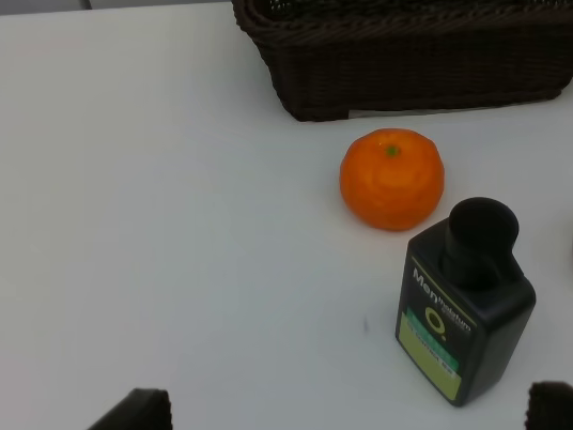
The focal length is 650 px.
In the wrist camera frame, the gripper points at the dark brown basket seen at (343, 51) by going up.
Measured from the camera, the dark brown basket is 472 mm away.
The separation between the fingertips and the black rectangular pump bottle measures 202 mm.
